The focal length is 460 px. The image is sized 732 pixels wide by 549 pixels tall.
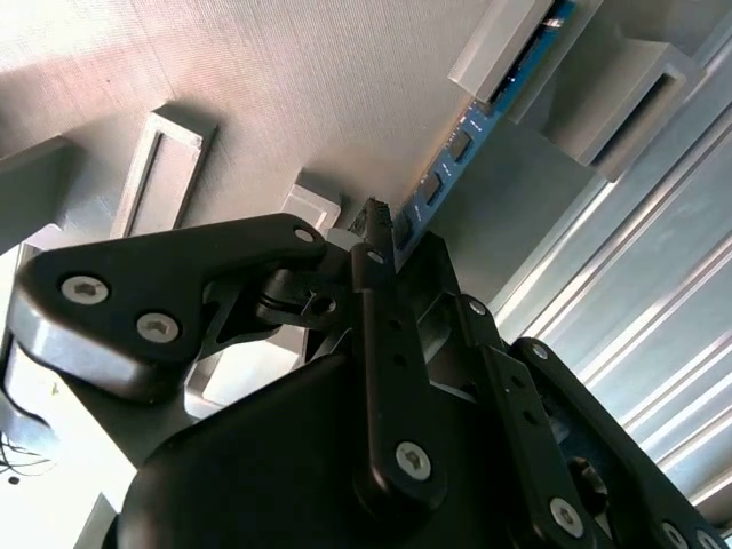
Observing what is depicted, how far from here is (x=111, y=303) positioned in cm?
7.2

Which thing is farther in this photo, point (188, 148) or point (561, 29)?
point (188, 148)

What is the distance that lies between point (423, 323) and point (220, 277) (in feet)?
0.20

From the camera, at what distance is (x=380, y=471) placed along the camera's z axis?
0.06m

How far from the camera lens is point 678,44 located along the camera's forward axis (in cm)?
13.8

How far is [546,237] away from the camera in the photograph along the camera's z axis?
0.574ft

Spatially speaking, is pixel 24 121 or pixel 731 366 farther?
pixel 731 366

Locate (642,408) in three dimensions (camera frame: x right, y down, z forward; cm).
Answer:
(13.8, 6.8, 22.2)

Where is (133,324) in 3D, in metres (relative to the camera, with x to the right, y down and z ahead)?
(-0.036, 0.008, 0.070)

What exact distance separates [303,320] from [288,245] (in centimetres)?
1.9

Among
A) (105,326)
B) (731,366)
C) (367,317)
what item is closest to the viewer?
(105,326)

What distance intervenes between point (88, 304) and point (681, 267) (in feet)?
0.67

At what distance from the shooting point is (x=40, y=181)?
14.1 cm

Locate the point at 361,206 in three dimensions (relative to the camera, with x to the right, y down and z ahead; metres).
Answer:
(-0.001, -0.023, 0.159)

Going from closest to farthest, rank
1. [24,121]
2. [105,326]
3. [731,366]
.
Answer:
[105,326] < [24,121] < [731,366]

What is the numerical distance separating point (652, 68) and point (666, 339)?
0.13 m

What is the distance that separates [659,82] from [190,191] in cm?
14.5

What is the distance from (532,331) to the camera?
197mm

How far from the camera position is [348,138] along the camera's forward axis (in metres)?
0.15

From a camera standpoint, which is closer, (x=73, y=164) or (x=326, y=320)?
(x=326, y=320)

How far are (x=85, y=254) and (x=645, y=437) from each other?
0.26 metres

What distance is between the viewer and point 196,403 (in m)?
0.22

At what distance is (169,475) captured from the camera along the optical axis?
0.181 feet
